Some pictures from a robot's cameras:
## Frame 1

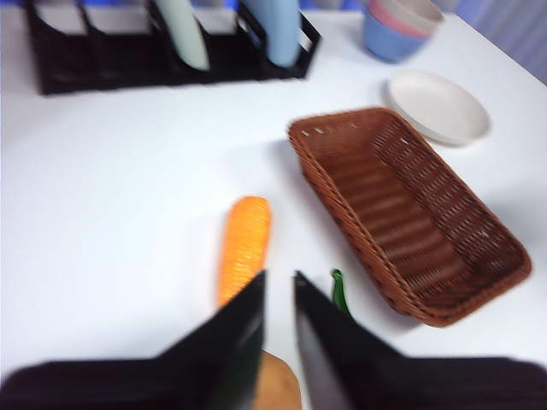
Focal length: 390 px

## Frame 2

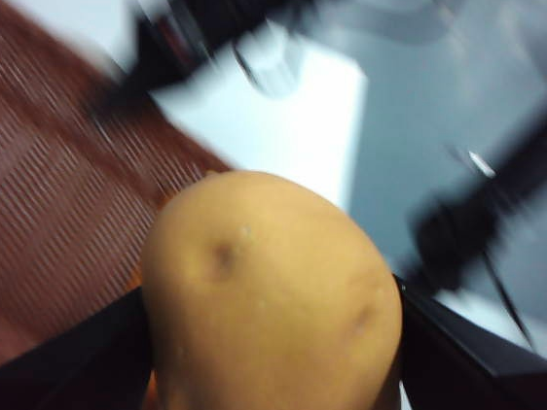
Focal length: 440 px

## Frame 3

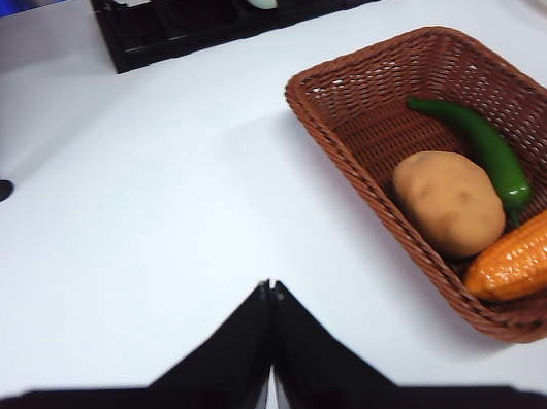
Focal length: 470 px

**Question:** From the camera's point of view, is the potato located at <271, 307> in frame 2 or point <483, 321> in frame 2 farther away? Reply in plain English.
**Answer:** Between the potato located at <271, 307> in frame 2 and point <483, 321> in frame 2, the one that lies farther from the camera is point <483, 321> in frame 2.

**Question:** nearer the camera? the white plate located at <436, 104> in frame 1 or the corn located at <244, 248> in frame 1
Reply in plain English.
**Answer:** Of the corn located at <244, 248> in frame 1 and the white plate located at <436, 104> in frame 1, the one nearer the lens is the corn.

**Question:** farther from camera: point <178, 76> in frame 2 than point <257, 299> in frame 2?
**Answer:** yes

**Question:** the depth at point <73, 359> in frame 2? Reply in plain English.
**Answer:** By my estimate, point <73, 359> in frame 2 is 0.084 meters from the camera.

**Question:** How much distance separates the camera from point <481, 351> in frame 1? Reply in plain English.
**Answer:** From the lens, point <481, 351> in frame 1 is about 0.423 meters away.

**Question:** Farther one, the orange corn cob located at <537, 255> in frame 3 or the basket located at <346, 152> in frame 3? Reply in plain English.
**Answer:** Between the orange corn cob located at <537, 255> in frame 3 and the basket located at <346, 152> in frame 3, the object deeper in the scene is the basket.

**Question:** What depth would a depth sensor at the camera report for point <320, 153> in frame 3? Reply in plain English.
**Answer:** The distance from the camera to point <320, 153> in frame 3 is 0.470 meters.

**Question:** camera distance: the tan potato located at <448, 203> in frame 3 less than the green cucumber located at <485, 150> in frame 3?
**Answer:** yes

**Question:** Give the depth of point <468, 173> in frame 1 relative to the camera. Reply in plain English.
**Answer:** Seen from the camera, point <468, 173> in frame 1 lies at a depth of 0.613 meters.

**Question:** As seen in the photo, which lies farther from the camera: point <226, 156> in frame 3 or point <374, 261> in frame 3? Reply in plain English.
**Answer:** Of point <226, 156> in frame 3 and point <374, 261> in frame 3, the more remote from the camera is point <226, 156> in frame 3.

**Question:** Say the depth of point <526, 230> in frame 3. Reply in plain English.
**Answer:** From the lens, point <526, 230> in frame 3 is about 0.323 meters away.

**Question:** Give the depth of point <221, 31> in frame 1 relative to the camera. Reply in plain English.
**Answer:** The distance from the camera to point <221, 31> in frame 1 is 0.678 meters.

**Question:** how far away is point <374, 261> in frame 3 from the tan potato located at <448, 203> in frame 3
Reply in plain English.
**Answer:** As the crow flies, the tan potato located at <448, 203> in frame 3 to point <374, 261> in frame 3 is 0.086 meters.

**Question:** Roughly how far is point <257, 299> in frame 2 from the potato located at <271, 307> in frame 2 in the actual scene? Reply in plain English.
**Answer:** Between point <257, 299> in frame 2 and the potato located at <271, 307> in frame 2, the distance is 0.003 meters.

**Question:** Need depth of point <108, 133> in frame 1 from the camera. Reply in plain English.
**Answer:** Measured from the camera, point <108, 133> in frame 1 is 0.484 meters away.

